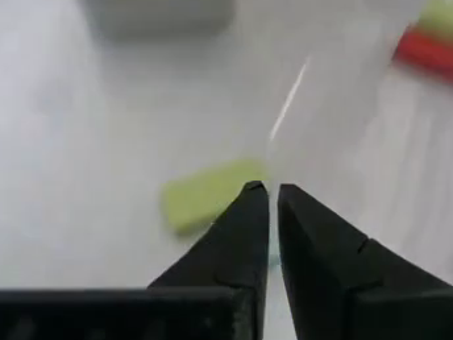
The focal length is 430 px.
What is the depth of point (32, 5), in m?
0.353
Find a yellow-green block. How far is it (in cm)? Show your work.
Pixel: (211, 195)
Endpoints: (162, 215), (266, 176)
Size in pixels = √((266 - 162)² + (215 - 176)²) = 111 px
Real size ≈ 6.5 cm
Depth = focal length · real size / size in pixels = 430 · 6.5 / 111 = 25.2 cm
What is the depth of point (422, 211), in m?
0.250
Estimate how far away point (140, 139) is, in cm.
27.8
